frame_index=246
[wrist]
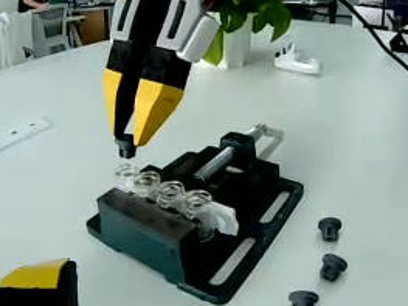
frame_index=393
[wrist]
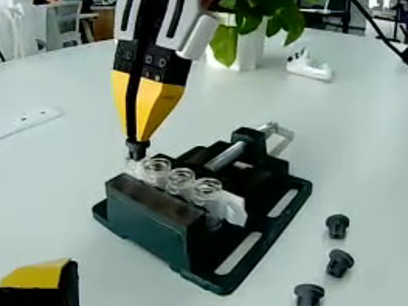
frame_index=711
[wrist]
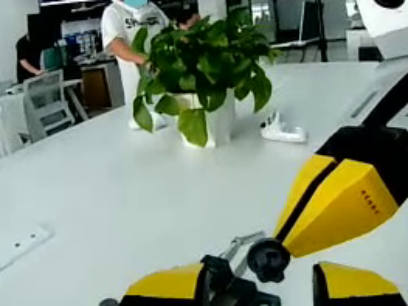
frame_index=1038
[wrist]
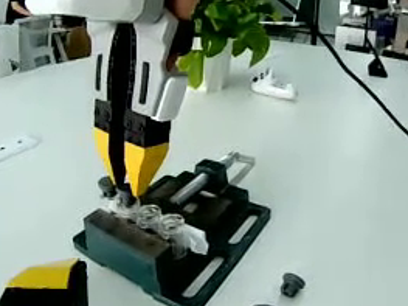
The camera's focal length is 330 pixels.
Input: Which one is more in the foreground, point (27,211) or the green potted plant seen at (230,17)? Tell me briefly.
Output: Point (27,211) is in front.
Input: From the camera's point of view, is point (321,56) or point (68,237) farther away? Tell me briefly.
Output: Point (321,56).
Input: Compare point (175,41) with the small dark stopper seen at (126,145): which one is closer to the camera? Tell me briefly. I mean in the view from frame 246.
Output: The nearer one is point (175,41).
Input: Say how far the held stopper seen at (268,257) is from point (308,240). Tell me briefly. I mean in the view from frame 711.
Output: Approximately 0.017 m.
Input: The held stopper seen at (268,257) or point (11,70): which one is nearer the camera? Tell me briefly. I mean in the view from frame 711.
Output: The held stopper seen at (268,257), I think.
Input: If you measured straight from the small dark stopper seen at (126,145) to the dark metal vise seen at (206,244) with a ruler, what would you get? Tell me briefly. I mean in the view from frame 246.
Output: It comes to 0.089 m.
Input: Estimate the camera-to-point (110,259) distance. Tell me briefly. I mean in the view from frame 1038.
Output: Looks like 0.252 m.
